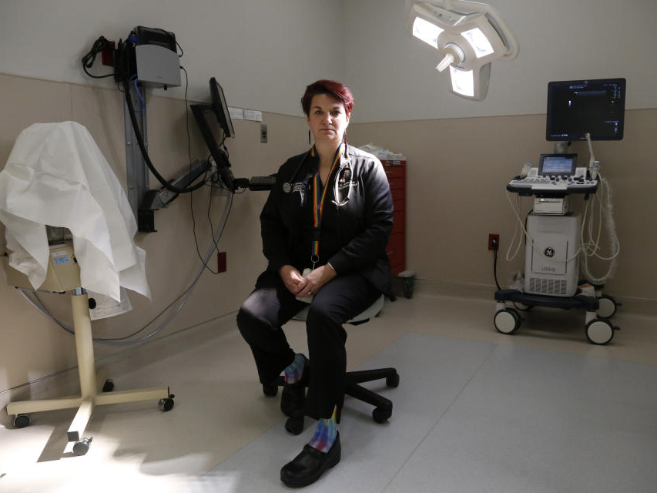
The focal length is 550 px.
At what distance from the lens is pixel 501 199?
3.80 metres

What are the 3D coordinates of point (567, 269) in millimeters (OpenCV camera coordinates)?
(1358, 129, 3083)

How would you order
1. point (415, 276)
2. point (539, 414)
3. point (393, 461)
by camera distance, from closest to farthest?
1. point (393, 461)
2. point (539, 414)
3. point (415, 276)

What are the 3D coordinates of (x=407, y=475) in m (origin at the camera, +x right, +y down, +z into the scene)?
(0.26, 0.74, 1.76)

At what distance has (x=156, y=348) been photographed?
2788 mm

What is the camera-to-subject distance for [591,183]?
9.52ft

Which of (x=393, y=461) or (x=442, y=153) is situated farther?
(x=442, y=153)

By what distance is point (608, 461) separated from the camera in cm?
183

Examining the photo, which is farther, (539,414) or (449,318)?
(449,318)

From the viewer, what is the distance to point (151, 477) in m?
1.77

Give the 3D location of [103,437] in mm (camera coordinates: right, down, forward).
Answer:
(-835, 711, 2036)

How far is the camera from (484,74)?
1930 millimetres

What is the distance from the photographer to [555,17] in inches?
136

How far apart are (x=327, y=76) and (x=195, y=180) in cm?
163

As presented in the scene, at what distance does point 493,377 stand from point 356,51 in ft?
9.02

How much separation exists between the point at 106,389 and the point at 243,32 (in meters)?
2.09

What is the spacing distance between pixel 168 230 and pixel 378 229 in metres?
1.24

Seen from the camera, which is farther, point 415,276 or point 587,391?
point 415,276

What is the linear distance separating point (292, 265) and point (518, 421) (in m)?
1.07

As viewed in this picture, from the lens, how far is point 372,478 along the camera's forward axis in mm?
1749

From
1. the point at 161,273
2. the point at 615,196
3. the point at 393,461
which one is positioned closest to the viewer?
the point at 393,461

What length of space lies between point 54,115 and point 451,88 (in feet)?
5.20

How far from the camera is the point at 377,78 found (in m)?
4.15
